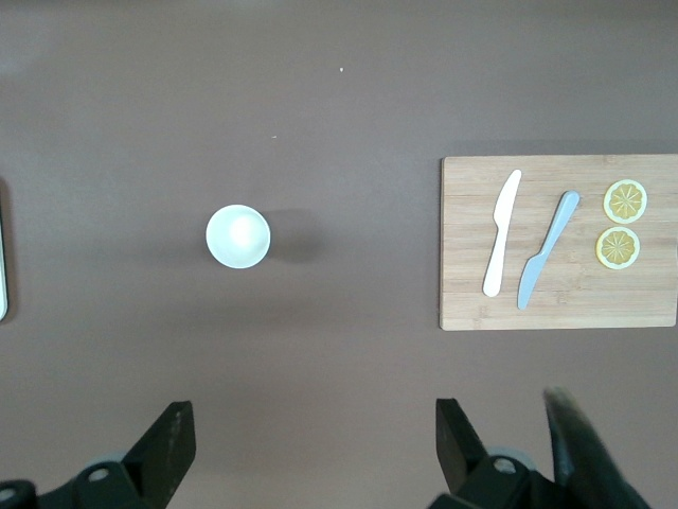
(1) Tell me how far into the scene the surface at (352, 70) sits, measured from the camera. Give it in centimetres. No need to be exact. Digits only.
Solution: 54
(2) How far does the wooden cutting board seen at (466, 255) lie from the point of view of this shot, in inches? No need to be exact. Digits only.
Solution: 22
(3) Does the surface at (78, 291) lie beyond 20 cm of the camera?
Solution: yes
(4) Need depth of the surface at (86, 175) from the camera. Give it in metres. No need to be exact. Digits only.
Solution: 0.56
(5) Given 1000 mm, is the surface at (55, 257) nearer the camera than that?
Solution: yes
